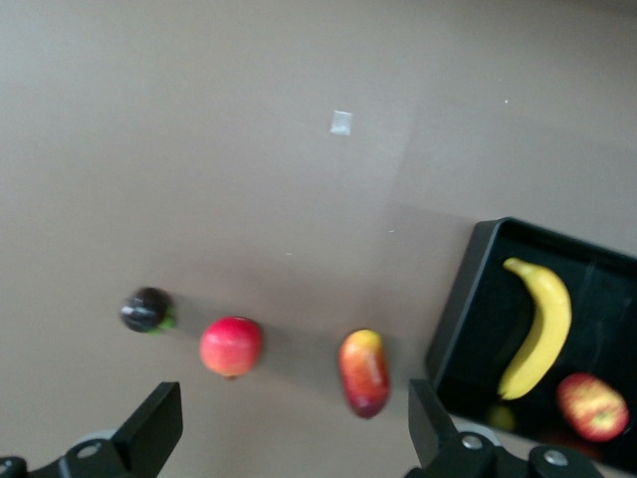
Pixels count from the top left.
> To reach the apple in this image, which way should the banana go vertically?
Down
> In the picture, would the small dark fruit at pixel (x=145, y=308) be moved right or left to get to the apple?
Right
> The small dark fruit at pixel (x=145, y=308) is the destination. Which way should the banana be pushed: left or right?
Left
> Hey, quick question: would the red-yellow mango be narrow enough for the gripper if the fingers open to 12 cm? True or false?
True
> Is the small dark fruit at pixel (x=145, y=308) narrow enough relative to a 4 cm gripper opening? True or false?
False
